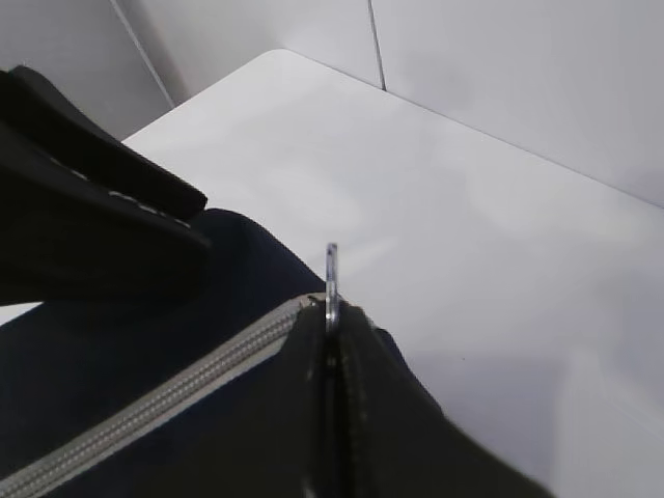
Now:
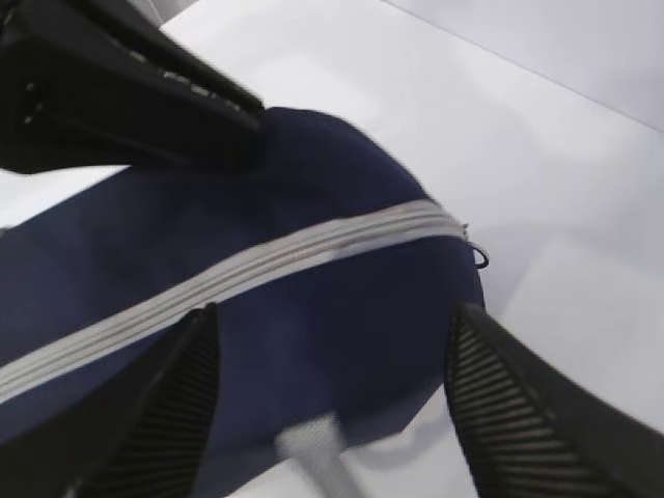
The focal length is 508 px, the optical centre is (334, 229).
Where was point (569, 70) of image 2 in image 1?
[595, 160]
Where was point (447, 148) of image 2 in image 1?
[453, 252]
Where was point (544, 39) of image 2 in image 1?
[562, 126]
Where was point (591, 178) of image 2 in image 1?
[638, 291]
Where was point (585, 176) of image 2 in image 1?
[629, 288]
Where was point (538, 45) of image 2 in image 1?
[556, 132]
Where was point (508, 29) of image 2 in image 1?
[519, 116]
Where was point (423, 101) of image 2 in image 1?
[424, 197]
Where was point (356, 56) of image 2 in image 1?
[350, 150]
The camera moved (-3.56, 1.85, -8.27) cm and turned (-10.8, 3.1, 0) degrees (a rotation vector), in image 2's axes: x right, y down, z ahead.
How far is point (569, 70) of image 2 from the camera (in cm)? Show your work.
Match in image 1: (595, 160)
Lens distortion: small
Without the rotation = (595, 160) rotated by (10.8, -3.1, 0) degrees = (572, 62)
Shift in y = 62 - 70 = -8 px, too small to triangulate
Depth by eye ≈ 47.2 cm
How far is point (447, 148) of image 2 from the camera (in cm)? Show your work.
Match in image 1: (453, 252)
Lens distortion: small
Without the rotation = (453, 252) rotated by (10.8, -3.1, 0) degrees = (425, 156)
Shift in x = 425 - 447 = -22 px
Pixels from centre = 425 - 334 = 91 px
Depth = (focal length · move right - pixels from centre · move ahead) / shift = (508 · (-3.56) - 91 · (-8.27)) / (-22) = (-1808.48 - (-752.57)) / (-22) = -1055.91 / (-22) = 48.0 cm
